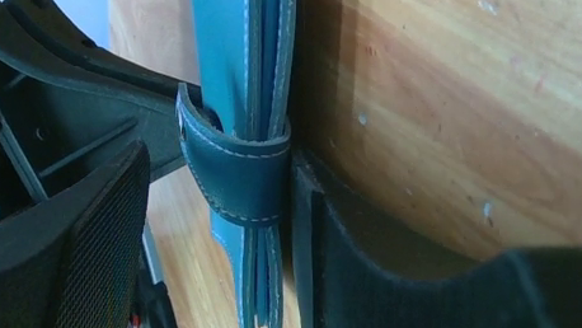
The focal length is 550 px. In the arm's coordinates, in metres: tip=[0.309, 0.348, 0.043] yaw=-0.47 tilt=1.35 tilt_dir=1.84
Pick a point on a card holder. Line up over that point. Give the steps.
Card holder: pixel (245, 48)
Spot straight below the gripper: (302, 149)
Gap right in the picture ≈ 0.017 m (as if seen from straight overhead; perspective puts the point's pixel left of the landing spot)
Gap up in the picture ≈ 0.029 m
Picture right, in the arm's axes = (cos(yaw), sin(yaw)) = (cos(-0.47), sin(-0.47)) = (0.892, -0.453)
Picture up, in the arm's axes = (-sin(yaw), cos(yaw)) = (0.453, 0.892)
Move = gap right × picture right + gap up × picture up = 0.017 × (0.892, -0.453) + 0.029 × (0.453, 0.892) = (0.028, 0.018) m
New position = tip + move = (0.309, 0.348) + (0.028, 0.018) = (0.337, 0.366) m
Distance to move = √(0.028² + 0.018²) = 0.033 m
Lined up to begin with (within 0.02 m)? 0.033 ≥ 0.02, so no
